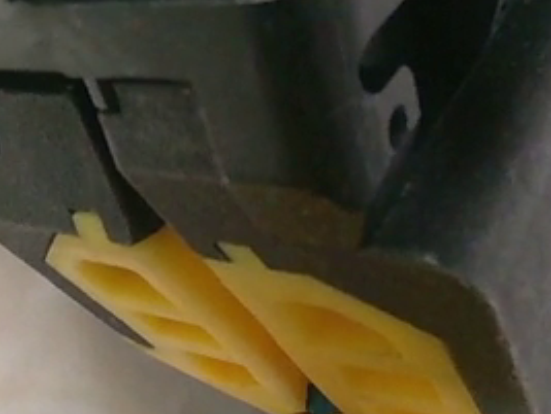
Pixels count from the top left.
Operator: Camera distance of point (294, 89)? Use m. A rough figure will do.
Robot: 0.05 m.
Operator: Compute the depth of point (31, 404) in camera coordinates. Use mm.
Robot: 173 mm.
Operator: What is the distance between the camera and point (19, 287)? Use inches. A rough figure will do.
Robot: 7 in.
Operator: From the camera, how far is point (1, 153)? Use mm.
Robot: 73 mm.
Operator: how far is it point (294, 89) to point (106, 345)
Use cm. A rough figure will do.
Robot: 15 cm.
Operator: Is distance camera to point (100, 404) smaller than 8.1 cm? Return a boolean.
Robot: False
